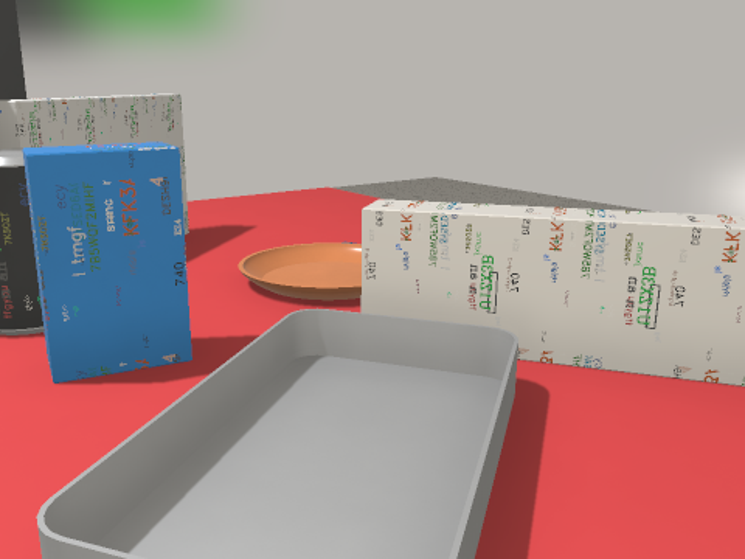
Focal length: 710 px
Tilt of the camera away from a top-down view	74 degrees
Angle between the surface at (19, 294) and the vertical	0 degrees
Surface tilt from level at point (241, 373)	90 degrees
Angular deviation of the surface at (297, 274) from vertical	90 degrees
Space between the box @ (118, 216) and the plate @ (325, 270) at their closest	91 mm
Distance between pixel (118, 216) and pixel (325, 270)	244 mm
